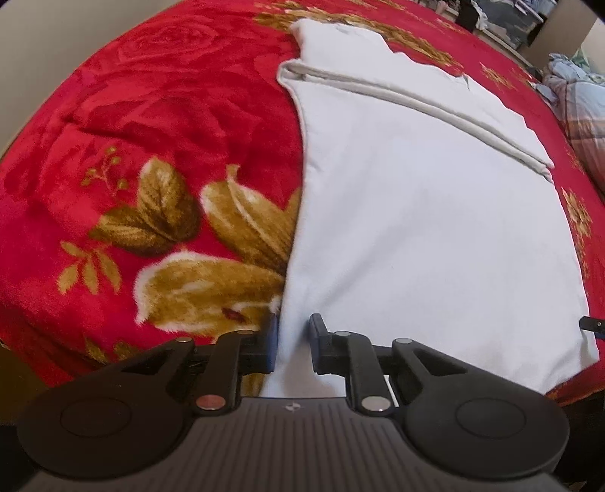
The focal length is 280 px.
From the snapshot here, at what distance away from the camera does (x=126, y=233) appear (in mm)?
162

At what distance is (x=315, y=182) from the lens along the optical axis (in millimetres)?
201

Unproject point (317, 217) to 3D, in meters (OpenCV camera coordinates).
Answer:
(0.014, -0.024, 0.189)

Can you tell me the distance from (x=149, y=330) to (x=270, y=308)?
0.075 meters

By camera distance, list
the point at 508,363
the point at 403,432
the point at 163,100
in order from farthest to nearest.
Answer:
the point at 163,100, the point at 508,363, the point at 403,432

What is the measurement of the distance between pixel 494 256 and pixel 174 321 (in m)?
0.273

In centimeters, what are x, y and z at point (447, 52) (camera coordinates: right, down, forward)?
(41.5, -54.8, 54.0)

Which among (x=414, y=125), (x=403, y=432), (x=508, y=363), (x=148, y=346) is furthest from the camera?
(x=414, y=125)

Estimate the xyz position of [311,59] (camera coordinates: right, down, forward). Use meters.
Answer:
(0.017, -0.216, 0.261)

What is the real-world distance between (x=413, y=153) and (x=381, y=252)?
0.395ft

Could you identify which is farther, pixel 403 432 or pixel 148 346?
pixel 148 346

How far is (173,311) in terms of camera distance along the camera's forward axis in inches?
6.01

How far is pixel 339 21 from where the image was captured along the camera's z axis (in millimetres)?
434

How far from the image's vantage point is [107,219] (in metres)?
0.162

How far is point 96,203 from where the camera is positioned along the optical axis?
6.48 inches

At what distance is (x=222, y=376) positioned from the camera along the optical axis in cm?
7.2

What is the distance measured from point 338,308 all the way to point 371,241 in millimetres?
57

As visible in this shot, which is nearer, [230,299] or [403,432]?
[403,432]

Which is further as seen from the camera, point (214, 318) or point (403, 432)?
point (214, 318)

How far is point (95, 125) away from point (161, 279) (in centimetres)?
17.3

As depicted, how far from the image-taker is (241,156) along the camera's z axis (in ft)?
0.684

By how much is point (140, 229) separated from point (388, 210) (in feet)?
0.591

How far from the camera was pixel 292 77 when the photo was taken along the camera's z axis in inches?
10.17
